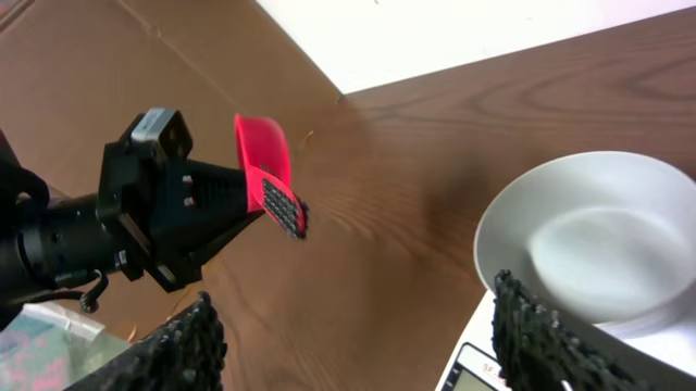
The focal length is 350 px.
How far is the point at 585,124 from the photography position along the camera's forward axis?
0.350m

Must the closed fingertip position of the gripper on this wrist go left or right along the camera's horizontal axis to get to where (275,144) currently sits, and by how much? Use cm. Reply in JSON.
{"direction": "left", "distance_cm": 4.0}

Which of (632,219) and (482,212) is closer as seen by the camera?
(632,219)

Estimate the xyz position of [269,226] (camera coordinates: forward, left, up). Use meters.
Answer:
(0.755, 0.161, -0.070)

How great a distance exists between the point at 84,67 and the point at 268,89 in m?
0.382

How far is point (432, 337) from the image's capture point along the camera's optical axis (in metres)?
0.321

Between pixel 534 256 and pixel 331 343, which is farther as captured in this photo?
pixel 331 343

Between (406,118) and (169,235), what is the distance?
499mm

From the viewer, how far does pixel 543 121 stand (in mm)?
394

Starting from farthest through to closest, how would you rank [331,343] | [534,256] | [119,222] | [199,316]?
[331,343] > [534,256] > [119,222] > [199,316]

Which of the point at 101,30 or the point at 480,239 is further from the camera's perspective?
the point at 101,30

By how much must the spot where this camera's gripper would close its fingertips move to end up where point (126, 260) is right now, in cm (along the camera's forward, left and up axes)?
(12.0, 13.3, -0.6)

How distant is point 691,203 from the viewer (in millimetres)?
181

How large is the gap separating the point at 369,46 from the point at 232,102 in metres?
0.358

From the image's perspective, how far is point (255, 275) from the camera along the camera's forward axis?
25.82 inches

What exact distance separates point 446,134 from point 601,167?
29.9 centimetres

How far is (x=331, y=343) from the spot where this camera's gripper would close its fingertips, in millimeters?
341

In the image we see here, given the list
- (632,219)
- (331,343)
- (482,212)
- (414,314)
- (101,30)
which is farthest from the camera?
(101,30)

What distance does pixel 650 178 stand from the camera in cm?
20.1

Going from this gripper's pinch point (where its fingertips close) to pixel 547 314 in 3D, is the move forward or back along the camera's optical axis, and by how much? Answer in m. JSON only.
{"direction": "back", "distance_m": 0.023}

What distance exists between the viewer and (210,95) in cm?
83.2

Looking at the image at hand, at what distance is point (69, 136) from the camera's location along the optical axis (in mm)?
713

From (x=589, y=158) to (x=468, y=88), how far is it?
35.4cm

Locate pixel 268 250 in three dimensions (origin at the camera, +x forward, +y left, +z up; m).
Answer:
(0.687, 0.149, -0.111)

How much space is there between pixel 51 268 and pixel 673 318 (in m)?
0.341

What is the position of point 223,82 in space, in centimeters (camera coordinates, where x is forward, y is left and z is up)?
(84.2, 28.9, 26.8)

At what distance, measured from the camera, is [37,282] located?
0.684 feet
